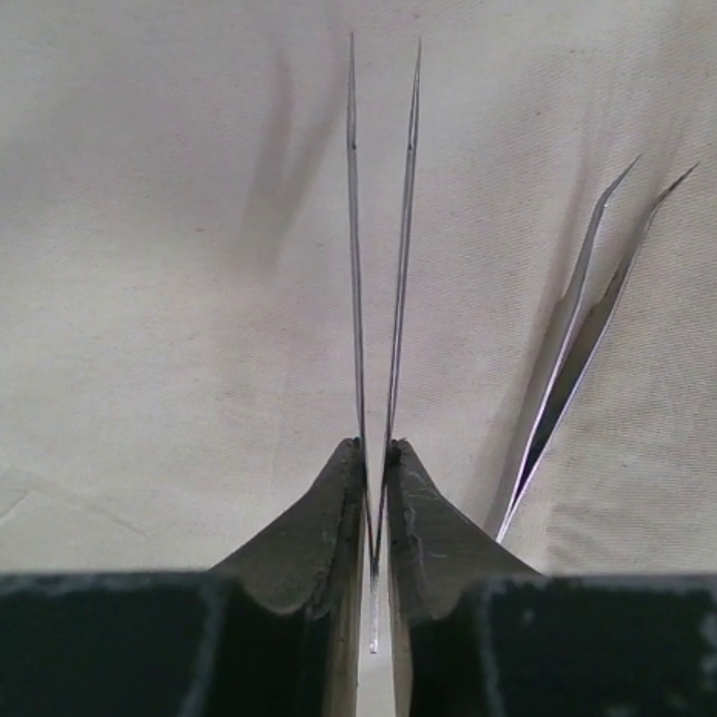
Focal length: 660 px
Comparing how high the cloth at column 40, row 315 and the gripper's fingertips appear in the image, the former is higher.
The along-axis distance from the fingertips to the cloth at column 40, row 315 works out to 46 mm.
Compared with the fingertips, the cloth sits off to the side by 92 mm left.
